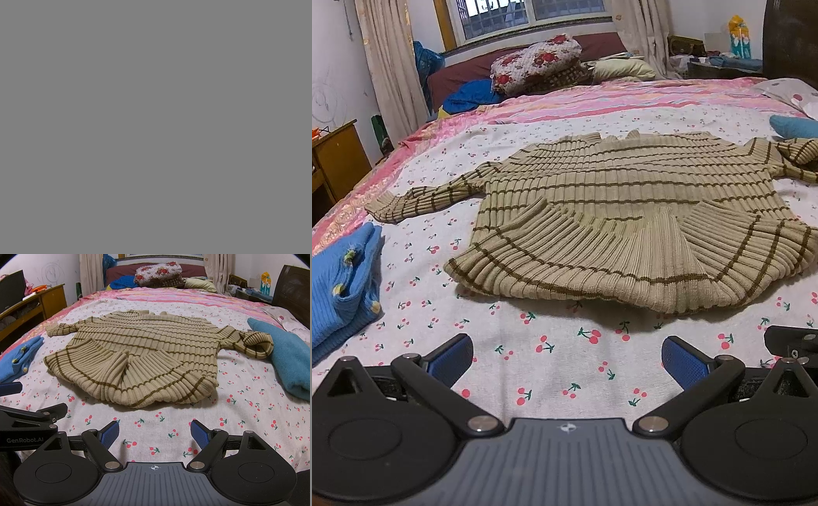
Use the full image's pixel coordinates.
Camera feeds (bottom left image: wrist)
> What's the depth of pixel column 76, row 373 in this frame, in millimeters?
It's 227 millimetres away.
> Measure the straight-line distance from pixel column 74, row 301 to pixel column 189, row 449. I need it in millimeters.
About 2803 millimetres, straight-line.
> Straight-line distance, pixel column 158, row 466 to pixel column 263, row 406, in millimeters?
Around 239 millimetres.
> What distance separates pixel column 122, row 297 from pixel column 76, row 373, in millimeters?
Roughly 818 millimetres in a straight line.
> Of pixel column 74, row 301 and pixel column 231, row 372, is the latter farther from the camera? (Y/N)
N.
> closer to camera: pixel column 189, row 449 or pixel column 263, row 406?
That's pixel column 189, row 449.
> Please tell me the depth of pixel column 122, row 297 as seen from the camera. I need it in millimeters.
It's roughly 804 millimetres from the lens.
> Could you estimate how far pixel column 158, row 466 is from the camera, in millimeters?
56 millimetres, roughly.
